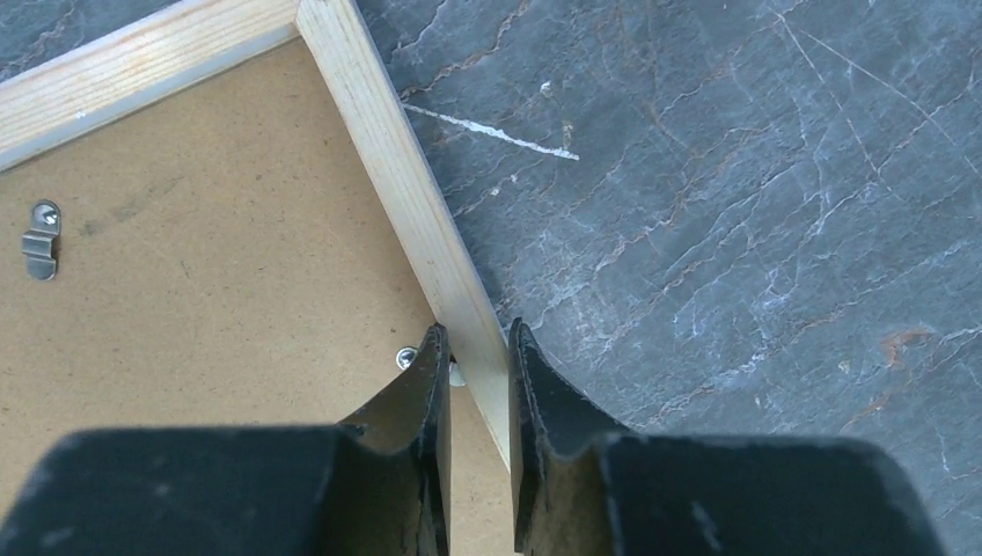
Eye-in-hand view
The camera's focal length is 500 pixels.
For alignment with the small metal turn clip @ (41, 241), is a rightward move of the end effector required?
no

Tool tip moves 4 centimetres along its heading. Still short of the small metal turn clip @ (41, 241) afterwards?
no

